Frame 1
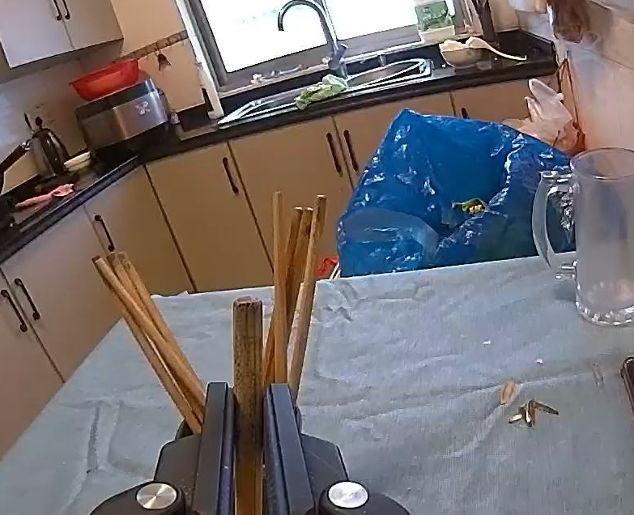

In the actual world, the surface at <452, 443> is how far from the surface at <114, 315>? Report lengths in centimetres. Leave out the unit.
136.0
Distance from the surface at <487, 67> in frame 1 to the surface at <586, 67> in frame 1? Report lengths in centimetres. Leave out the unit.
39.3
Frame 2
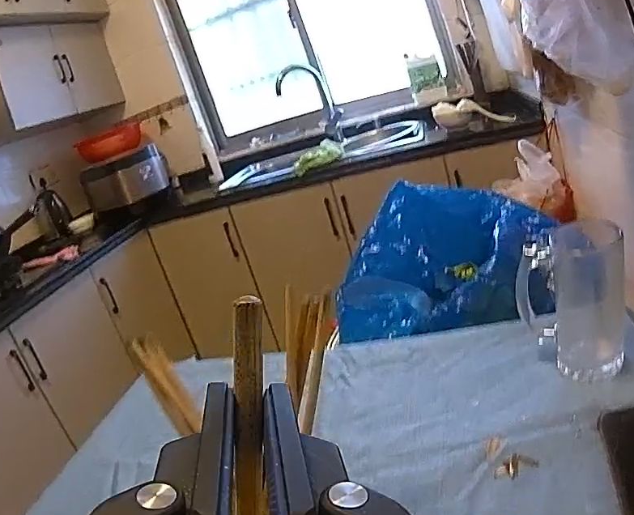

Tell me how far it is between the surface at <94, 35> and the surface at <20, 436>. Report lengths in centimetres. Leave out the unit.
179.9
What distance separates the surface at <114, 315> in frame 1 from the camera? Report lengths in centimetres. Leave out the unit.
149.2
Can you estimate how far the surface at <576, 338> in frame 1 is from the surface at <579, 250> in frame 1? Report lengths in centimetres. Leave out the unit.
8.2
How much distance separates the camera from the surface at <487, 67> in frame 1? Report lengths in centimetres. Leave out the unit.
131.4
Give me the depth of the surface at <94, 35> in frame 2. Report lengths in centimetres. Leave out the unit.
198.7
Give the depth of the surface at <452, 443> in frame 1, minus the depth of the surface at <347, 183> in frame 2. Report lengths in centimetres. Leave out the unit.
-119.8
